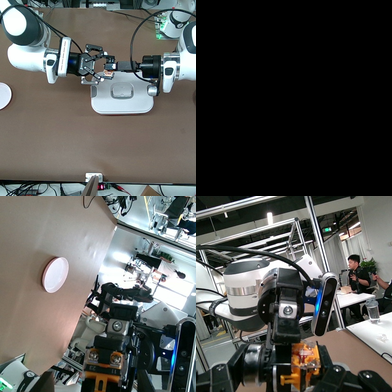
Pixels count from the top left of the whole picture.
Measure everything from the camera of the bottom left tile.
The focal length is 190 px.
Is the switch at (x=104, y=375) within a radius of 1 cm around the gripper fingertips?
no

